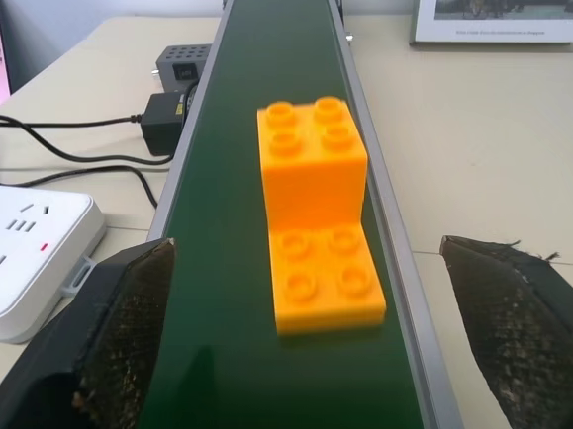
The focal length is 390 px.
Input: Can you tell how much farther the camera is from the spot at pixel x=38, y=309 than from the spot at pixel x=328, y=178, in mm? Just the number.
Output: 81
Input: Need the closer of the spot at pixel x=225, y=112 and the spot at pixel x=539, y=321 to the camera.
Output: spot at pixel x=539, y=321
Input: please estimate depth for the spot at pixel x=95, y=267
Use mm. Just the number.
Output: 73
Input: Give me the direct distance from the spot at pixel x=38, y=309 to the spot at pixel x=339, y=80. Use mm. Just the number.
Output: 218
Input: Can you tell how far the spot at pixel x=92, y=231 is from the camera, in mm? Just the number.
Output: 241
